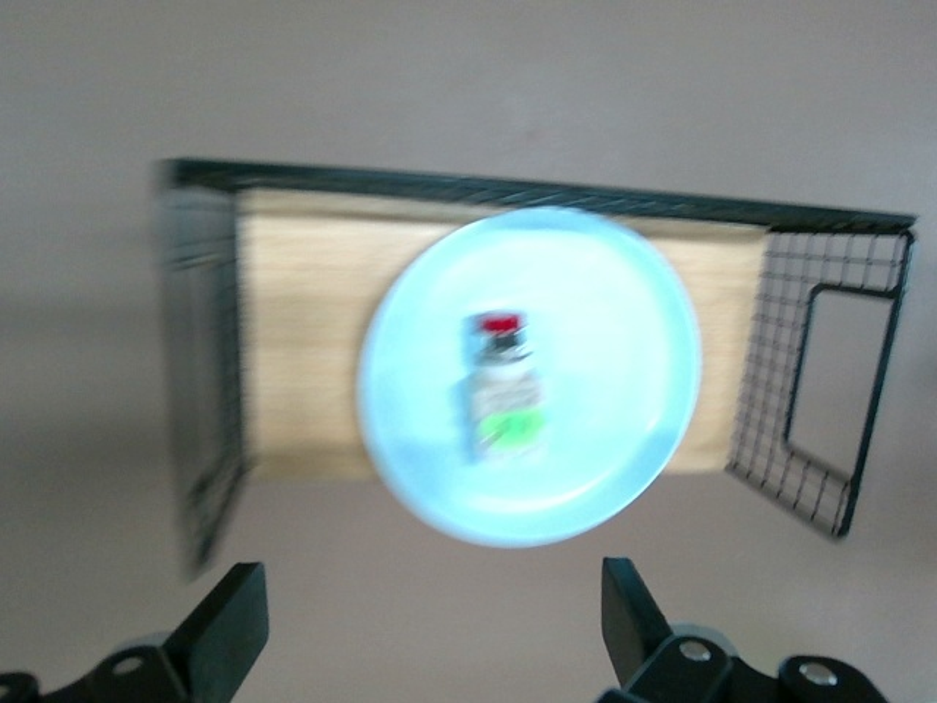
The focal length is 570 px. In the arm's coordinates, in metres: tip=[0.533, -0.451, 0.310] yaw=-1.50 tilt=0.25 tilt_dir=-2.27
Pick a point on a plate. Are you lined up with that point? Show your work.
Plate: pixel (615, 353)
Spot straight below the gripper: (402, 401)
Offset right in the picture: about 0.124 m
Offset up in the picture: about 0.016 m
Picture right, in the arm's axes = (cos(yaw), sin(yaw)) = (cos(-1.50), sin(-1.50)) = (0.071, -0.997)
Picture up, in the arm's axes = (-sin(yaw), cos(yaw)) = (0.997, 0.071)
Move = offset right * picture right + offset up * picture up = 0.124 * (0.071, -0.997) + 0.016 * (0.997, 0.071) = (0.025, -0.122) m
Goal = tip + move = (0.533, -0.451) + (0.025, -0.122) = (0.558, -0.573) m
Length of the move = sqrt(0.025^2 + (-0.122)^2) = 0.125 m
Lined up (within 0.02 m)? 0.125 >= 0.02, so no
